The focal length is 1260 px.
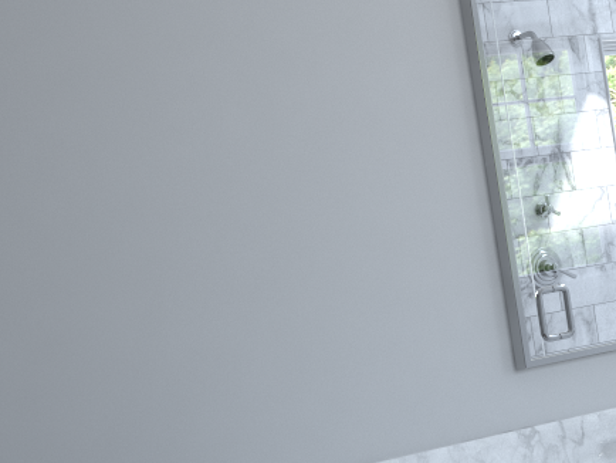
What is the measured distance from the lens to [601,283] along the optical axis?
2.50 m

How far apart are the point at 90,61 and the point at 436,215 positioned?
711 mm

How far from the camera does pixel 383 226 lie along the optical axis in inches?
92.1

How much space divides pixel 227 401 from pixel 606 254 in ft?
2.77

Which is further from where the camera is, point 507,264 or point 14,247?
point 507,264

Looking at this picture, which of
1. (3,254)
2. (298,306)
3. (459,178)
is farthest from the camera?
(459,178)

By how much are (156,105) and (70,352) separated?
1.47ft

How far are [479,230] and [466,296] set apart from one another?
5.1 inches

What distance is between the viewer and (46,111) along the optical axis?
6.85 feet

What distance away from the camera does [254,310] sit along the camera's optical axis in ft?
7.27

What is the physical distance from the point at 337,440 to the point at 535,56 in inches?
33.5

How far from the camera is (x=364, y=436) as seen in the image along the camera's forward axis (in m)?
2.28

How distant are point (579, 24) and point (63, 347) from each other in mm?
1218

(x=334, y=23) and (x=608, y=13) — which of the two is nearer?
(x=334, y=23)

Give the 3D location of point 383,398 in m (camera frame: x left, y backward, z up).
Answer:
(-0.14, -2.31, -0.31)

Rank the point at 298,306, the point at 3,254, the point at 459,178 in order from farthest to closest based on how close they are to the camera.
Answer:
the point at 459,178 → the point at 298,306 → the point at 3,254

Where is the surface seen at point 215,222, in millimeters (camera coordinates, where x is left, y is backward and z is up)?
(162, -2197, 16)

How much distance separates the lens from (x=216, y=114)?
87.3 inches

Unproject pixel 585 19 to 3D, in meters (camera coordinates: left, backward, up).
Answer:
(-0.56, -2.54, 0.42)

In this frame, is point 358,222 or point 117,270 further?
point 358,222

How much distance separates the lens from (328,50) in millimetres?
2322

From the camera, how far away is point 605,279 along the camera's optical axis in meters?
2.51

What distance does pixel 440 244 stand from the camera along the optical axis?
2387 millimetres
